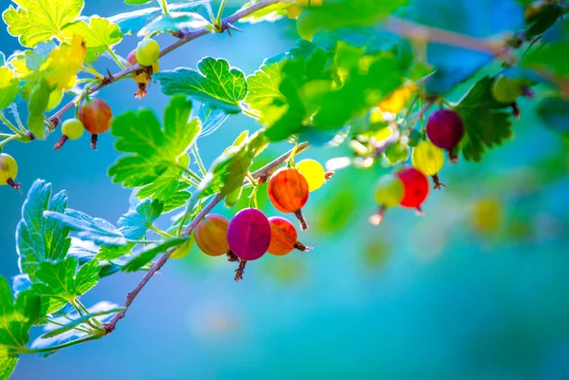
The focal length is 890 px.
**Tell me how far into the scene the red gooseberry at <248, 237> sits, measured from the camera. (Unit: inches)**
10.3 in

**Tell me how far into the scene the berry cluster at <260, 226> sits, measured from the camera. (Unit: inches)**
10.4 in

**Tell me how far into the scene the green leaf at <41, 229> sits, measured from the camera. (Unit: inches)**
11.0 in

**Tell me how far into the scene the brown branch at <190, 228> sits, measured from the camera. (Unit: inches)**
10.6 in

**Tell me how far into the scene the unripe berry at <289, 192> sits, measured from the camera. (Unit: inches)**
10.4 in

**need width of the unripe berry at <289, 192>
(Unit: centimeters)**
1.2 cm

